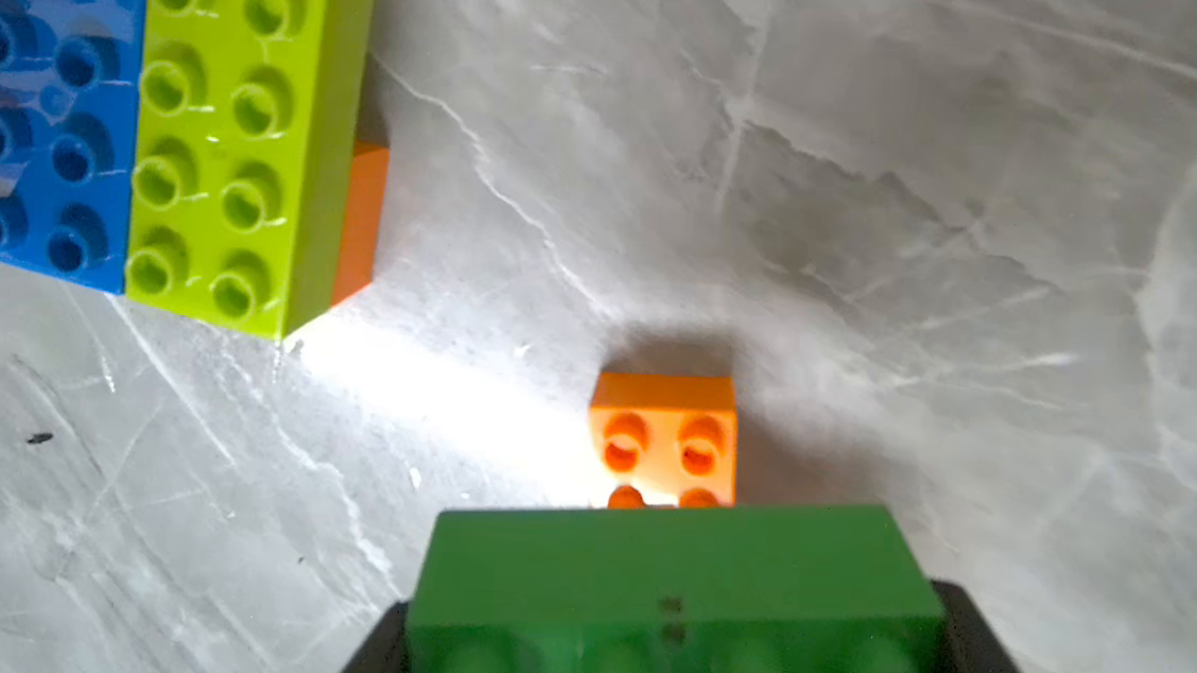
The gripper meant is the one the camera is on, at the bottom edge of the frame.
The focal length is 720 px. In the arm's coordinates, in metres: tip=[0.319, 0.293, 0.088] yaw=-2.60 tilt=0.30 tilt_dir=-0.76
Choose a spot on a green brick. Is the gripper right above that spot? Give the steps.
Green brick: at (710, 639)
Spot straight below the gripper: (629, 644)
Gap right in the picture ≈ 0.010 m
Gap up in the picture ≈ 0.009 m
Picture right, in the arm's axes = (cos(yaw), sin(yaw)) = (cos(-2.60), sin(-2.60)) = (-0.857, -0.516)
Picture up, in the arm's axes = (-sin(yaw), cos(yaw)) = (0.516, -0.857)
Move = gap right × picture right + gap up × picture up = 0.010 × (-0.857, -0.516) + 0.009 × (0.516, -0.857) = (-0.004, -0.013) m
Target = tip + move = (0.319, 0.293) + (-0.004, -0.013) = (0.315, 0.280) m
Length of the move = √((-0.004)² + (-0.013)²) = 0.014 m
Lined up (within 0.02 m)? 0.014 < 0.02, so yes
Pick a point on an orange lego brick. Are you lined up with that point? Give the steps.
Orange lego brick: at (661, 421)
Spot straight below the gripper: (629, 644)
Gap right in the picture ≈ 0.001 m
Gap up in the picture ≈ 0.004 m
Picture right, in the arm's axes = (cos(yaw), sin(yaw)) = (cos(-2.60), sin(-2.60)) = (-0.857, -0.516)
Picture up, in the arm's axes = (-sin(yaw), cos(yaw)) = (0.516, -0.857)
Move = gap right × picture right + gap up × picture up = 0.001 × (-0.857, -0.516) + 0.004 × (0.516, -0.857) = (0.001, -0.004) m
Target = tip + move = (0.319, 0.293) + (0.001, -0.004) = (0.320, 0.289) m
Length of the move = √(0.001² + (-0.004)²) = 0.004 m
Lined up (within 0.02 m)? 0.004 < 0.02, so yes
